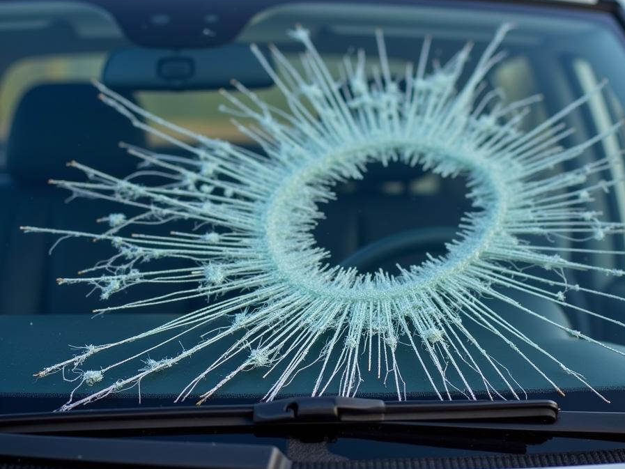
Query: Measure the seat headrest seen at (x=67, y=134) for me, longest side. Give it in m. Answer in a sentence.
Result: The longest visible dimension of the seat headrest seen at (x=67, y=134) is 0.23 m.
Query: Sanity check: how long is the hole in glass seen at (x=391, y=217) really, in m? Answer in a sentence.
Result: Taking its longest dimension, the hole in glass seen at (x=391, y=217) measures about 0.25 m.
